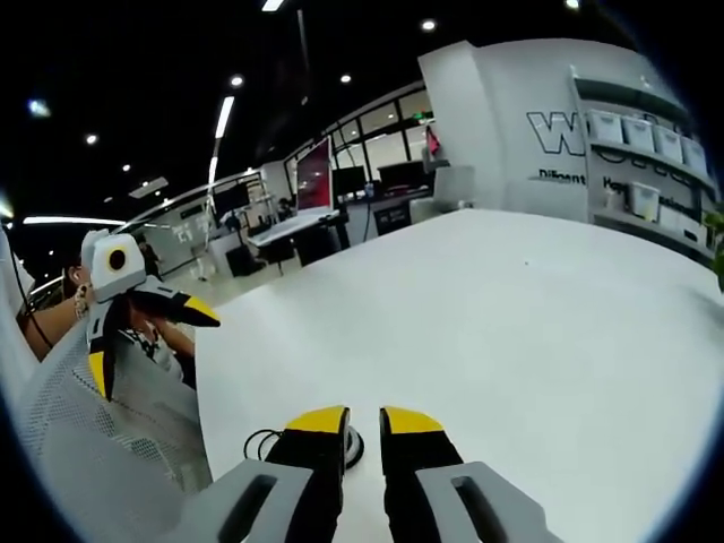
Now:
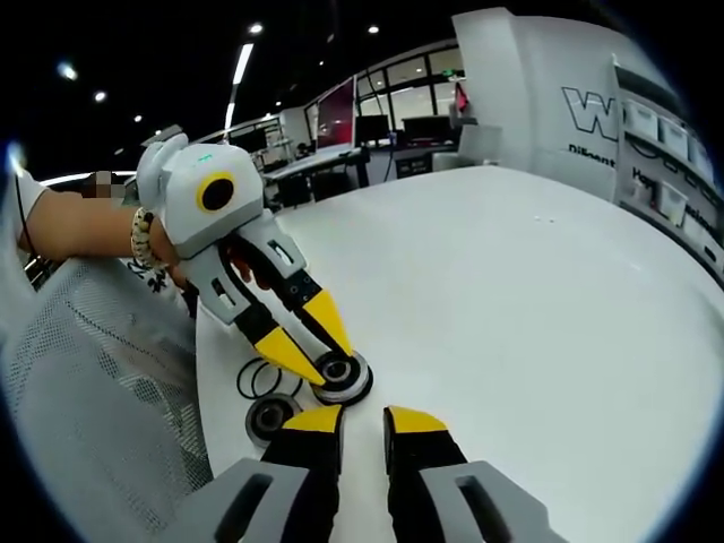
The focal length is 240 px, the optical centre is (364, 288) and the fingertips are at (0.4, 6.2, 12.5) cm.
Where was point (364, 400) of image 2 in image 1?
[357, 464]
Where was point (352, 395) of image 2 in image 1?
[347, 460]
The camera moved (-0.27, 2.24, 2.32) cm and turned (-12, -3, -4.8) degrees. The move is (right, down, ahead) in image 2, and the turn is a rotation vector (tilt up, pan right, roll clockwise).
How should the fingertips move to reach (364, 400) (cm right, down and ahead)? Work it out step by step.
Same point in image 1: (357, 464)
Lens distortion: too large to triangulate
Depth by eye ≈ 15.3 cm
Right of the camera ≈ 0.0 cm
Down from the camera ≈ 7.8 cm
From the fingertips = (right, down, depth) - fingertips = (0.0, 7.8, 15.3) - (0.4, 6.2, 12.5) = (-0.4, 1.6, 2.8) cm
If I closed now, would that point be between the fingertips? no
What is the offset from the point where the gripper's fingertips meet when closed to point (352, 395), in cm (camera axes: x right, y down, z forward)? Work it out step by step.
Same point in image 1: (347, 460)
Lens distortion: too large to triangulate
Depth by eye ≈ 14.1 cm
Right of the camera ≈ -0.8 cm
Down from the camera ≈ 6.8 cm
From the fingertips = (right, down, depth) - fingertips = (-0.8, 6.8, 14.1) - (0.4, 6.2, 12.5) = (-1.2, 0.6, 1.6) cm
If I closed now, would that point be between the fingertips? no
